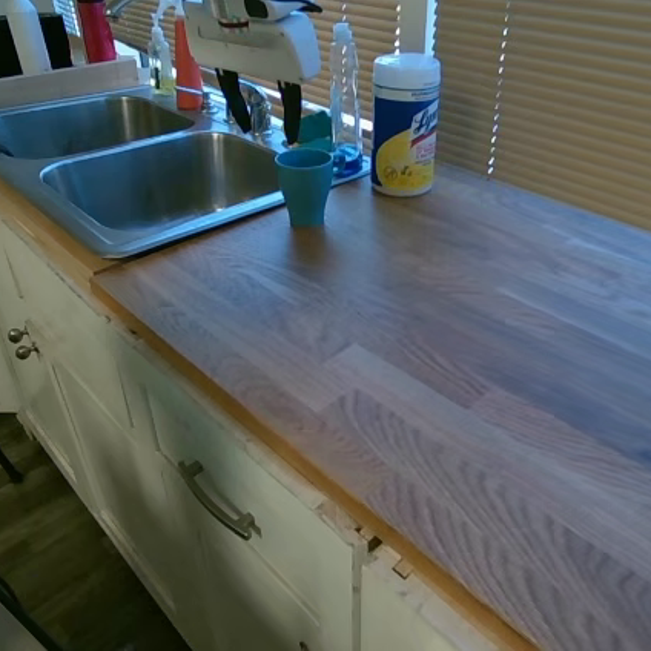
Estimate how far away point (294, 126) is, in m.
0.80
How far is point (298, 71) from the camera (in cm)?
71.1
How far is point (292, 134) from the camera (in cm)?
80.4
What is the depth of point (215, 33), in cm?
75.8
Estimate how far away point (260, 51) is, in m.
0.73
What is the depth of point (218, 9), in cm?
69.2
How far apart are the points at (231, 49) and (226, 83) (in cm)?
6.2
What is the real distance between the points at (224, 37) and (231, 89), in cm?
7.6
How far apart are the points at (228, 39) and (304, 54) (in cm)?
11.8
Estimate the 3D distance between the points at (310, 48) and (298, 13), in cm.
4.0
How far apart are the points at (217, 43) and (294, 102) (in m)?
0.12
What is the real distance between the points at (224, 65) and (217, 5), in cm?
10.0
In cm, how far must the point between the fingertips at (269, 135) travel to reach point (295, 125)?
5.9
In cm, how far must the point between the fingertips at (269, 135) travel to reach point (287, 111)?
7.6
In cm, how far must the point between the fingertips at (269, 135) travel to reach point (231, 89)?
7.8
